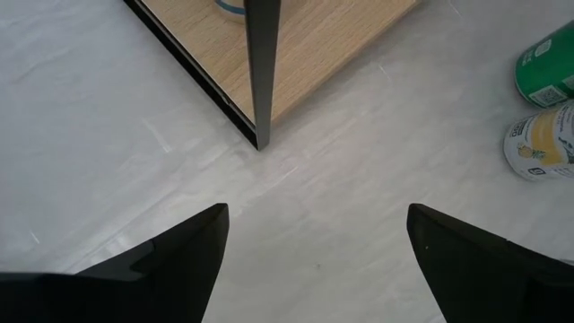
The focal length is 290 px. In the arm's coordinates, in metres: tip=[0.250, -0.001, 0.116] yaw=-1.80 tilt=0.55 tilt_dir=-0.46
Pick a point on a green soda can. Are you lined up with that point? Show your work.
Green soda can: at (544, 64)
Going straight down, the gripper lands at: (280, 217)
Offset right in the image ≈ 0.212 m
Offset up in the image ≈ 0.123 m
Image right, in the arm's axes = (cos(yaw), sin(yaw)) = (cos(-1.80), sin(-1.80)) = (-0.227, -0.974)
Image up, in the arm's axes = (-sin(yaw), cos(yaw)) = (0.974, -0.227)
Move = offset right × image right + offset up × image up = 0.212 × (-0.227, -0.974) + 0.123 × (0.974, -0.227) = (0.072, -0.234) m
New position = tip + move = (0.250, -0.001) + (0.072, -0.234) = (0.322, -0.235) m
Distance to move = √(0.072² + (-0.234)²) = 0.245 m
Lined up (within 0.02 m)? 0.245 ≥ 0.02, so no
